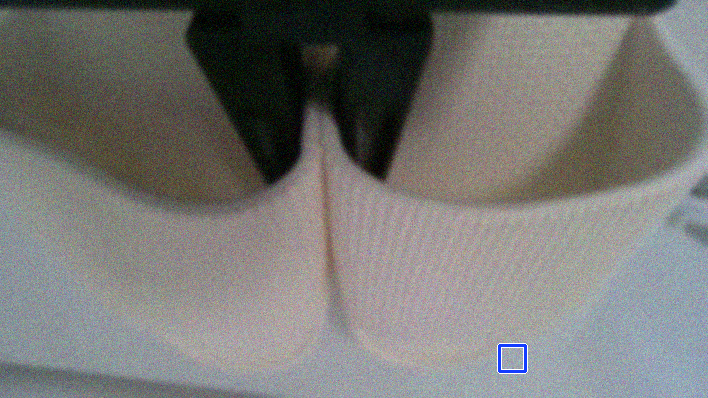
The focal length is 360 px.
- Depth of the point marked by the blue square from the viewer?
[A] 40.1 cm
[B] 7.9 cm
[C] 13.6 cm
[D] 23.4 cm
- [D] 23.4 cm
